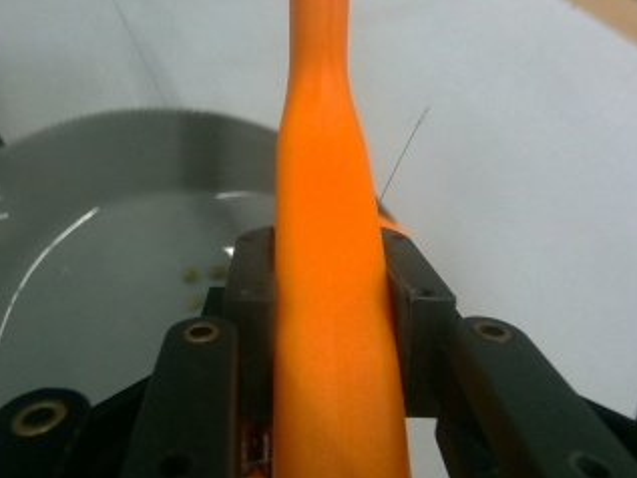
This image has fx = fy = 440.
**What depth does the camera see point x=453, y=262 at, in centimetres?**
around 19.2 cm

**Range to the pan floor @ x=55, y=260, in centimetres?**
around 17.2 cm

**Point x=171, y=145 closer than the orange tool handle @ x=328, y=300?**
no

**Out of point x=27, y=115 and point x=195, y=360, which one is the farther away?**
point x=27, y=115

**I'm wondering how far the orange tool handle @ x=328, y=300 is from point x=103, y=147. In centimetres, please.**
around 13.9 cm

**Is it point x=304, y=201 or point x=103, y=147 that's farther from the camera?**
point x=103, y=147

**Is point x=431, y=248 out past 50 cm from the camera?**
no

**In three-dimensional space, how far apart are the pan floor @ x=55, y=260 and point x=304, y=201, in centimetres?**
around 13.1 cm

